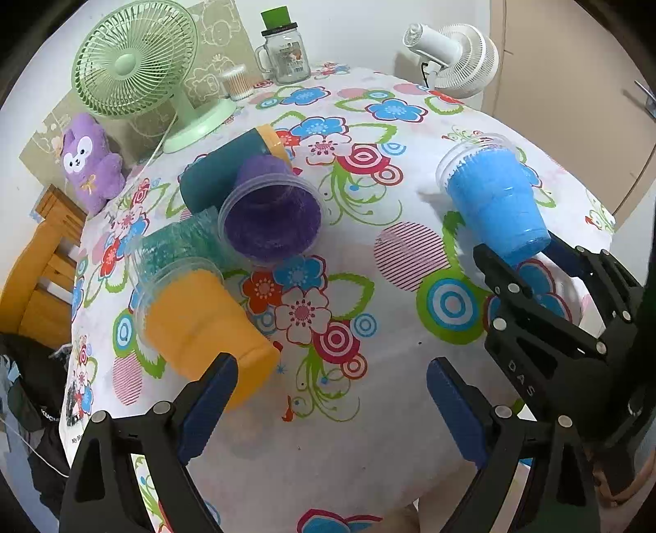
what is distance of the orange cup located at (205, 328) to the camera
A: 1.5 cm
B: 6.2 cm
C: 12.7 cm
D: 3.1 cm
C
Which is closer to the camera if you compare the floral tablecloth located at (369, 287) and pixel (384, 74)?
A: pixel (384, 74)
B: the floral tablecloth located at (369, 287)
B
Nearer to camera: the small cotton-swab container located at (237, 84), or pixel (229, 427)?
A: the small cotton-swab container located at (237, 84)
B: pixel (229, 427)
B
